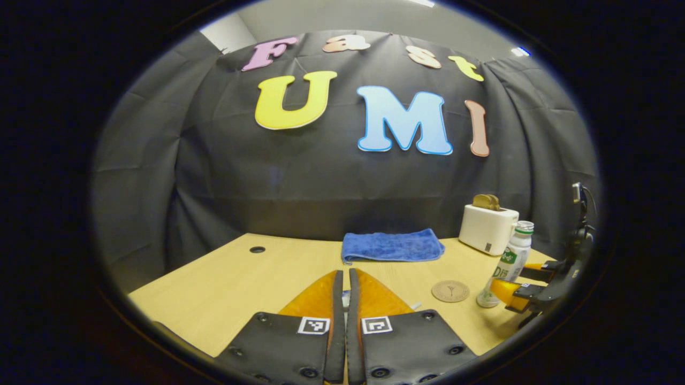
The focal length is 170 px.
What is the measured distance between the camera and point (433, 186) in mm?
628

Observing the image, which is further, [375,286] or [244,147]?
[244,147]

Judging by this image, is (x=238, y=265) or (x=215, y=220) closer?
(x=238, y=265)

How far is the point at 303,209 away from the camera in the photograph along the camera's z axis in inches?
25.64

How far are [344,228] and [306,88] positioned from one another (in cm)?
69.1

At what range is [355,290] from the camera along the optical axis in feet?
0.328

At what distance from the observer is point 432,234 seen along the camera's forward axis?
1.968 ft

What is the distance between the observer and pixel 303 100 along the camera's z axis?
1.936ft

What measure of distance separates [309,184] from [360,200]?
20.2 cm

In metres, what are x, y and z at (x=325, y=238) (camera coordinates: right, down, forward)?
(-0.085, 0.193, 0.680)

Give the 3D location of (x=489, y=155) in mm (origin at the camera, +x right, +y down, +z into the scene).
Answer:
(698, -225, 605)

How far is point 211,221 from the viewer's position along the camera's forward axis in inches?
24.35

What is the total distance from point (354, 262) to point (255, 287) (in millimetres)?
310

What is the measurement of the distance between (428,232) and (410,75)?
2.706 feet

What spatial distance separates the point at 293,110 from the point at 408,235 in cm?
72.3

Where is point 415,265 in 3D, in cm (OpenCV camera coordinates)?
(21.0, 24.0, 46.1)

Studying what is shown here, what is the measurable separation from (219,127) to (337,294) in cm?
80.6

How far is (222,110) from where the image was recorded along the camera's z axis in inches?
20.77

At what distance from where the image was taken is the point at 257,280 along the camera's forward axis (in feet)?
1.138

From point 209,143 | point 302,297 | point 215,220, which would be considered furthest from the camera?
point 215,220

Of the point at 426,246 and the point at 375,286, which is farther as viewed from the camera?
the point at 426,246

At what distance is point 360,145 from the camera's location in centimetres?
62.0

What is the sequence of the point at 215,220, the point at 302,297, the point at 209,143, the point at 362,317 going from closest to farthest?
the point at 362,317 < the point at 302,297 < the point at 209,143 < the point at 215,220
